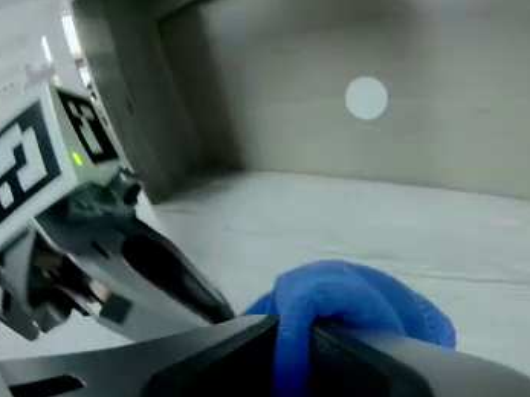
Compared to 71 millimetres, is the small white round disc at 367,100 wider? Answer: no
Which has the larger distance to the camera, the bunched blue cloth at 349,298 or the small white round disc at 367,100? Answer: Looks like the small white round disc.
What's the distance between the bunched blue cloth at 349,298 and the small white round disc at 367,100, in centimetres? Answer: They're about 23.1 centimetres apart.
